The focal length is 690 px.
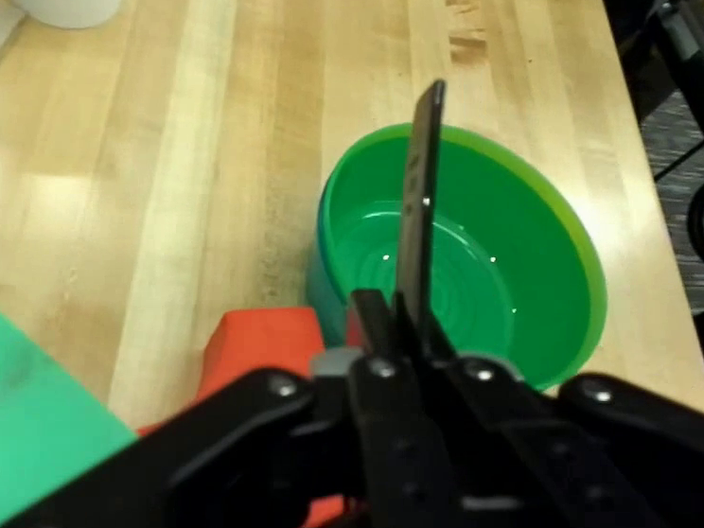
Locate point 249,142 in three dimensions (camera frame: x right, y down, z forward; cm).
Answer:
(-5.2, -6.2, 34.8)

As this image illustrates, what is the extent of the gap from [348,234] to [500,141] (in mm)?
145

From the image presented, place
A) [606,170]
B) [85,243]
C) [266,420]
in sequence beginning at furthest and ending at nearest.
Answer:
1. [606,170]
2. [85,243]
3. [266,420]

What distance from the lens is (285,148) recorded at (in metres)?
0.354

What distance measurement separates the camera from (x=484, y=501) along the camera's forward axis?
10.0 centimetres

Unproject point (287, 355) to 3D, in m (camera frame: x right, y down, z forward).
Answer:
(-0.024, 0.033, 0.249)

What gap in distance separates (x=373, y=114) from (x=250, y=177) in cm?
9.0

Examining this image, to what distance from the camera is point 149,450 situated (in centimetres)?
9.8

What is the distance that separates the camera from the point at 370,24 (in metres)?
0.427

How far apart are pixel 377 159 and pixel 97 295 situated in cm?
13.1

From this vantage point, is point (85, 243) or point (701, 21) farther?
point (701, 21)

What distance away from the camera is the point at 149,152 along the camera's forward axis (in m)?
0.322

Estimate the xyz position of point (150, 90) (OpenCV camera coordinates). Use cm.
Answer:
(-10.1, -8.8, 34.1)

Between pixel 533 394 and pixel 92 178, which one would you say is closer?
pixel 533 394

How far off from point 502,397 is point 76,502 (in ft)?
0.233

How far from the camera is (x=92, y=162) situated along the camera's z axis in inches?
12.13

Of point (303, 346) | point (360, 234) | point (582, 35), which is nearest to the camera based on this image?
point (303, 346)

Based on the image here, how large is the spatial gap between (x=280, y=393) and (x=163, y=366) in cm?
17.3

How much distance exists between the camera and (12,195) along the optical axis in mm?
285

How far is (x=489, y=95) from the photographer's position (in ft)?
1.413

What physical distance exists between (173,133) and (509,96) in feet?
0.699

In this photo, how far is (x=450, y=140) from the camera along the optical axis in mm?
313
